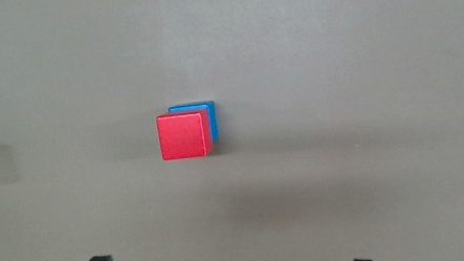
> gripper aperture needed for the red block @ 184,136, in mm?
Roughly 55 mm
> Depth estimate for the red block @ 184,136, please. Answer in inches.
Roughly 17 in
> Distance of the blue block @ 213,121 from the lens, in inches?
Roughly 20 in
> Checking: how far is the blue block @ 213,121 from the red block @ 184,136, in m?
Roughly 0.07 m
